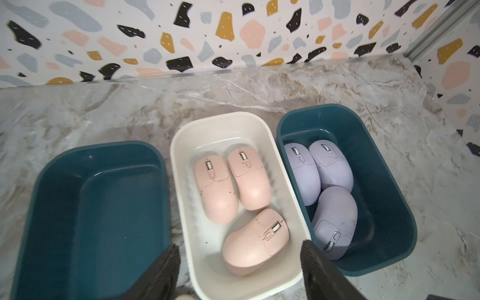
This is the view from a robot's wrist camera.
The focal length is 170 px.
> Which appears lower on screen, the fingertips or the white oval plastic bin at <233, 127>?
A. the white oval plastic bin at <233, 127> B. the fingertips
B. the fingertips
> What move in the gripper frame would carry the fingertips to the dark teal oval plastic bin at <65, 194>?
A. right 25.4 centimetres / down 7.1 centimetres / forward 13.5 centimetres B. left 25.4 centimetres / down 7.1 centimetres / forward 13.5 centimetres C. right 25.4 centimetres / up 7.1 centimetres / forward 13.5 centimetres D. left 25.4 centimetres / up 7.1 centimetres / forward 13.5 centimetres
B. left 25.4 centimetres / down 7.1 centimetres / forward 13.5 centimetres
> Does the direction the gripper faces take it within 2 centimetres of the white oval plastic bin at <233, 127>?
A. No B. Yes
B. Yes
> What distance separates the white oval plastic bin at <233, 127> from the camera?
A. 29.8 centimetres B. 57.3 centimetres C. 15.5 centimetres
A. 29.8 centimetres
